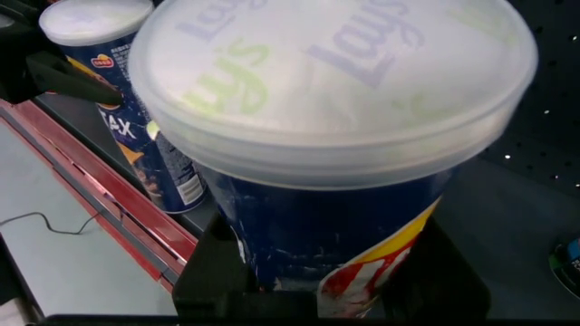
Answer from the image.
**In terms of distance to the camera, which is greater: the surface at 92,268 or the surface at 176,177?**
The surface at 92,268, I'd say.

**Farther one, the surface at 108,173 or the surface at 87,263?**
The more distant is the surface at 87,263.

**Where along the depth axis is the surface at 572,68, counting from the camera? Report lengths in inches.**
I'd estimate 10.4 inches.

